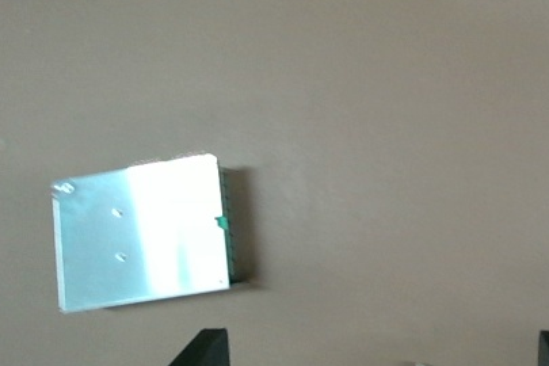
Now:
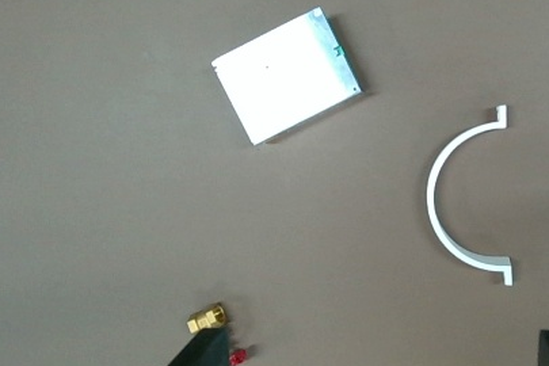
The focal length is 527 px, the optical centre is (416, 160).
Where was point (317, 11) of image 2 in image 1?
[214, 160]
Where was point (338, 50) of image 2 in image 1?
[220, 221]
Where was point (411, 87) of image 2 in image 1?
[311, 296]
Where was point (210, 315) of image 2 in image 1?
out of view
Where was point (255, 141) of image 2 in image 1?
[63, 308]
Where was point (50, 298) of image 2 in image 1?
out of view
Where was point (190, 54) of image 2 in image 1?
[49, 160]
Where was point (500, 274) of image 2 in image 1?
out of view
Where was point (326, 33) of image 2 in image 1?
[209, 192]
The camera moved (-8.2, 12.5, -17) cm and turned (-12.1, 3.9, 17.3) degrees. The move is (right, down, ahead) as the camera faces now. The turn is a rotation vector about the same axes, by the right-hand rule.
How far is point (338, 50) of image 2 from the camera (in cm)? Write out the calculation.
Match in image 1: (220, 221)
Lens distortion: small
Without the rotation = (220, 221) rotated by (12.1, -3.9, -17.3) degrees = (192, 173)
Shift in x = 192 - 338 = -146 px
Pixels from centre = 192 - 416 = -224 px
Depth = (focal length * move right - pixels from centre * move ahead) / shift = (527 * (-8.2) - (-224) * (-17)) / (-146) = (-4321.4 - 3808) / (-146) = -8129.4 / (-146) = 55.7 cm
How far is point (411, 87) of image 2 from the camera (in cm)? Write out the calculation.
Match in image 1: (311, 296)
Lens distortion: small
Without the rotation = (311, 296) rotated by (12.1, -3.9, -17.3) degrees = (306, 214)
Shift in y = 214 - 87 = 127 px
Pixels from centre = 214 - 160 = 54 px
Depth = (focal length * move down - pixels from centre * move ahead) / shift = (527 * 12.5 - 54 * (-17)) / 127 = (6587.5 - (-918)) / 127 = 7505.5 / 127 = 59.1 cm
